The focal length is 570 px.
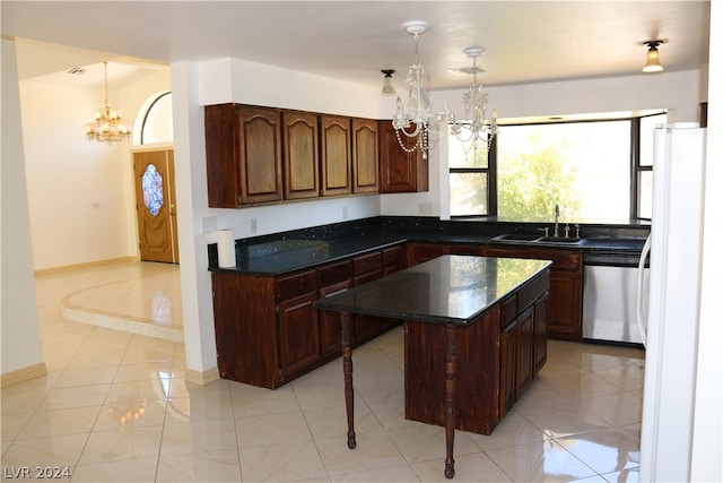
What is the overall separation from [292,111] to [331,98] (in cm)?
66

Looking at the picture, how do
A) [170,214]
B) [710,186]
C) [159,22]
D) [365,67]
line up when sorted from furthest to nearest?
1. [170,214]
2. [365,67]
3. [159,22]
4. [710,186]

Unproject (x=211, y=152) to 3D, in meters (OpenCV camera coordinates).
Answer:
(-1.08, -0.64, 4.12)

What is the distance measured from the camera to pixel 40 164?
8.43 m

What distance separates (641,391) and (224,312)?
116 inches

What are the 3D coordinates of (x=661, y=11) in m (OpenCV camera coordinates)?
(1.54, -1.18, 2.95)

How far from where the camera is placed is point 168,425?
3.51m

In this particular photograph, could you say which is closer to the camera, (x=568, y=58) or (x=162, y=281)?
(x=568, y=58)

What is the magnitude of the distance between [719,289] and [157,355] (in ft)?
14.5

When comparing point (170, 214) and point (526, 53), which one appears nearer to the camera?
point (526, 53)

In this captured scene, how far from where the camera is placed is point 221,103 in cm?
404

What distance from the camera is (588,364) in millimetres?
4426

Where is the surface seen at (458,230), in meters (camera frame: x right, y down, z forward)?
(1.00, -0.12, 5.94)

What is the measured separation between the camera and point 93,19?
287cm

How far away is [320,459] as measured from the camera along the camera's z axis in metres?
3.04

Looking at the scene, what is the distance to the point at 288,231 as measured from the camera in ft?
16.5

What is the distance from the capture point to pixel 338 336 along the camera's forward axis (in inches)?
181

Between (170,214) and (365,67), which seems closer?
(365,67)

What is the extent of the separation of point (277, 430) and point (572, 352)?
260 centimetres

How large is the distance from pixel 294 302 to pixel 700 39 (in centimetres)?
316

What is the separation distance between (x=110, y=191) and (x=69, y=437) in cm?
674

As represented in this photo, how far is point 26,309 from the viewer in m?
4.27

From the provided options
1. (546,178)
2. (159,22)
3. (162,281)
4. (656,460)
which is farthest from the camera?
(162,281)
